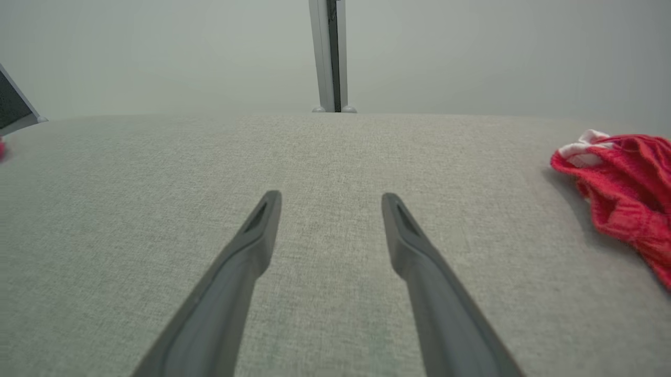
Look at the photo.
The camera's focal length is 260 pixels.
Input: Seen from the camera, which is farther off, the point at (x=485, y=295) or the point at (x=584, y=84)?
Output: The point at (x=584, y=84)
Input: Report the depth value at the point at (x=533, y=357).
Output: 11.8 centimetres
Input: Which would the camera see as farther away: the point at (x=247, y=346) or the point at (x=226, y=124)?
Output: The point at (x=226, y=124)
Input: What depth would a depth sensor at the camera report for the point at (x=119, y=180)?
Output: 25.6 centimetres
